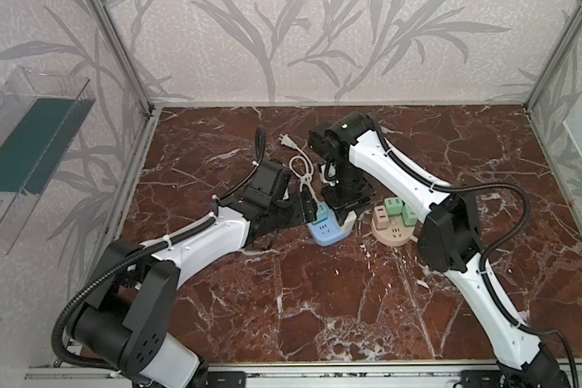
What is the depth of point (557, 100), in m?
1.170
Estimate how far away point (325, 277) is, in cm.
90.5
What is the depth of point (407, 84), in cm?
123.7
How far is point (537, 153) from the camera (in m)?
1.134
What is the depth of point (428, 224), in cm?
61.0
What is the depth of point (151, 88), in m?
1.225
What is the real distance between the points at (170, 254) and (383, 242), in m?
0.565
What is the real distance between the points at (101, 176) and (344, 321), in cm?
71.1
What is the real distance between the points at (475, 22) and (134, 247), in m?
0.972
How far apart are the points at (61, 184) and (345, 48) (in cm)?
77.2
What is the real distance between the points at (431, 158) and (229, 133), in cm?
58.0
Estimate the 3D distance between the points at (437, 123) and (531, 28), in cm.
35.5
